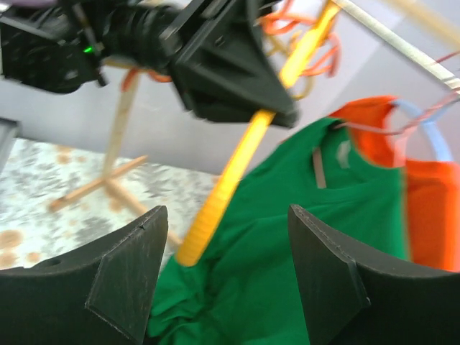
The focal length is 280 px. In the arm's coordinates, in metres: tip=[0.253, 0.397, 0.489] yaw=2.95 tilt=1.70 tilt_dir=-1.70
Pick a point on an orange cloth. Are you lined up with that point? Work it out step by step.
Orange cloth: pixel (433, 181)
Going straight down, the gripper lands: below the image
Offset right in the image ≈ 0.201 m
Offset up in the image ≈ 0.094 m
Image right, in the arm's axes = (cos(yaw), sin(yaw)) = (cos(2.95), sin(2.95)) = (-0.982, 0.190)
Image up, in the arm's axes = (-sin(yaw), cos(yaw)) = (-0.190, -0.982)
Move = offset right * image right + offset up * image up = 0.201 * (-0.982, 0.190) + 0.094 * (-0.190, -0.982) = (-0.215, -0.054) m
New position = tip + move = (0.253, 0.397) + (-0.215, -0.054) = (0.038, 0.343) m
Length of the move = sqrt((-0.215)^2 + (-0.054)^2) = 0.222 m
Lined up (within 0.02 m)? 0.222 >= 0.02, so no
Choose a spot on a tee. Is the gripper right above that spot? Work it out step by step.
Tee: pixel (238, 297)
Going straight down, the gripper lands: below the image
Offset right in the image ≈ 0.185 m
Offset up in the image ≈ 0.128 m
Image right, in the arm's axes = (cos(yaw), sin(yaw)) = (cos(2.95), sin(2.95)) = (-0.982, 0.190)
Image up, in the arm's axes = (-sin(yaw), cos(yaw)) = (-0.190, -0.982)
Move = offset right * image right + offset up * image up = 0.185 * (-0.982, 0.190) + 0.128 * (-0.190, -0.982) = (-0.206, -0.091) m
New position = tip + move = (0.253, 0.397) + (-0.206, -0.091) = (0.047, 0.306) m
Length of the move = sqrt((-0.206)^2 + (-0.091)^2) = 0.225 m
Lined up (within 0.02 m)? 0.225 >= 0.02, so no
